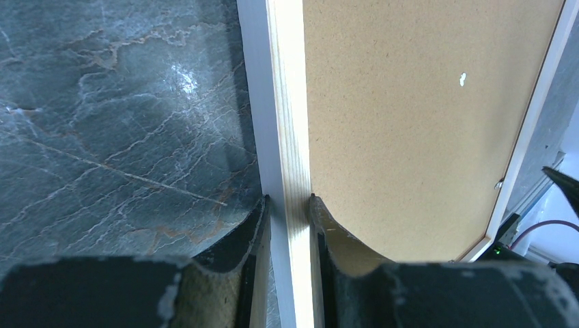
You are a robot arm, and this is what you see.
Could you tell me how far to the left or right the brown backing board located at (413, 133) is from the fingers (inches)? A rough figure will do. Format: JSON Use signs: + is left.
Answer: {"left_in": -3}
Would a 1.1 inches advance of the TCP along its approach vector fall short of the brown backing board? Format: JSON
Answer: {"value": true}
